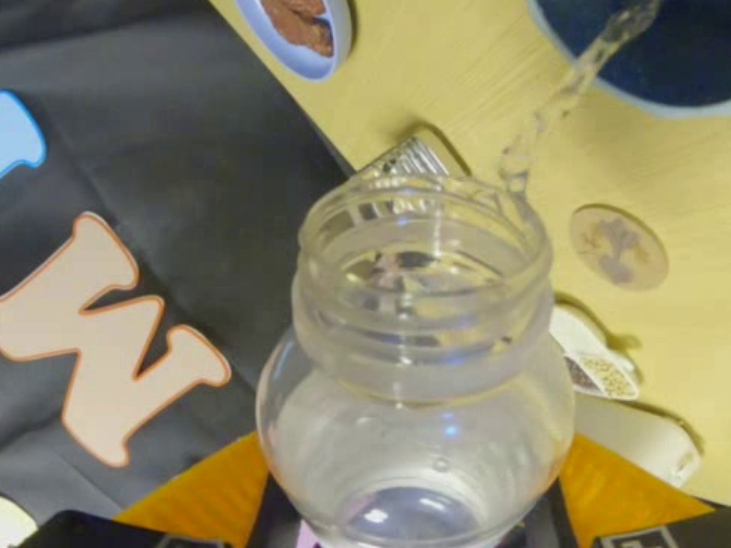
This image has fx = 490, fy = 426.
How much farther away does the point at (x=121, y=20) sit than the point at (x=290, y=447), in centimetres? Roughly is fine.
56
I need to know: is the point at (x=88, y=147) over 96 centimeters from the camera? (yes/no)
no
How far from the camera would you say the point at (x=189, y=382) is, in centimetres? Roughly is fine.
71
